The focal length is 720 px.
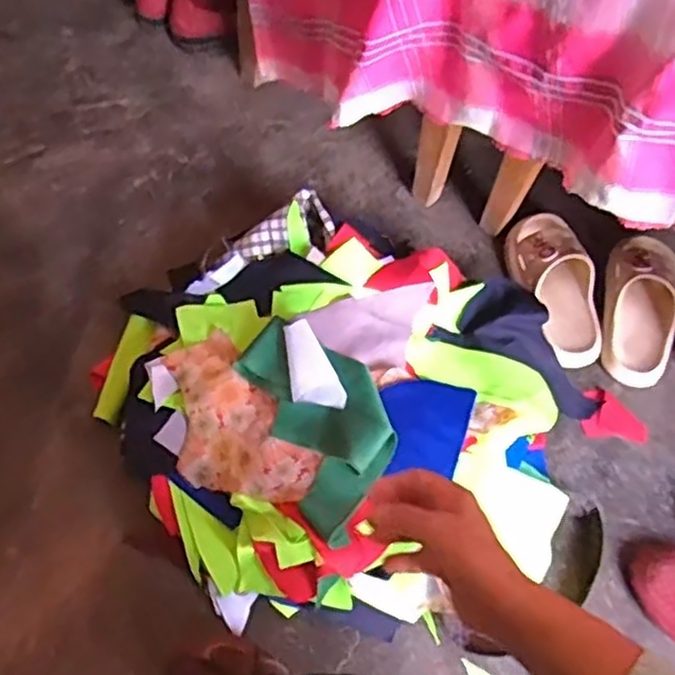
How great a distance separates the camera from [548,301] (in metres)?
0.929

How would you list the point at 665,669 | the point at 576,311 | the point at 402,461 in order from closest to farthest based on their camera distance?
the point at 665,669
the point at 402,461
the point at 576,311

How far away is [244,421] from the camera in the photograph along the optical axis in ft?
2.555

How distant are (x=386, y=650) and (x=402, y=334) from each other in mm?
346

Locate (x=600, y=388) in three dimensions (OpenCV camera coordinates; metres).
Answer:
(0.330, 0.064, 0.905)

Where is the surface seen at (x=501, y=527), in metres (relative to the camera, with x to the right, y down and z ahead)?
(0.180, 0.208, 0.786)

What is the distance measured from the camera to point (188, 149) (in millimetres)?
1070

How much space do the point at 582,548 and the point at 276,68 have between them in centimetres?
74.5

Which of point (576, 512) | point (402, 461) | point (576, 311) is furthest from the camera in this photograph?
point (576, 311)

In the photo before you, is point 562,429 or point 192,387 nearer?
point 192,387

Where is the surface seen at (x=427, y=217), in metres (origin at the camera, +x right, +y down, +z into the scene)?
(0.128, -0.170, 1.021)

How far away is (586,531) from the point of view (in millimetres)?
811

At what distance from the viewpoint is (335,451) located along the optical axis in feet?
2.427

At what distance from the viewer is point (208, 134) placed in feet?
3.560

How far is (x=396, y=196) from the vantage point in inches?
40.63

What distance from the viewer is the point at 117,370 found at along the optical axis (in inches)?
33.70

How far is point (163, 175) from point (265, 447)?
0.488 metres

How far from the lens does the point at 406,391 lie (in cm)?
79.8

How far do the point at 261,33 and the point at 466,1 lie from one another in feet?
1.408

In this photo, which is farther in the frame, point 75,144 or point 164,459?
point 75,144

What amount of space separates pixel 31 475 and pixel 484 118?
0.646 metres

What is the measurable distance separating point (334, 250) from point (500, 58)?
0.295m

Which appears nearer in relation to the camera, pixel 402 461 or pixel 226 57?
pixel 402 461
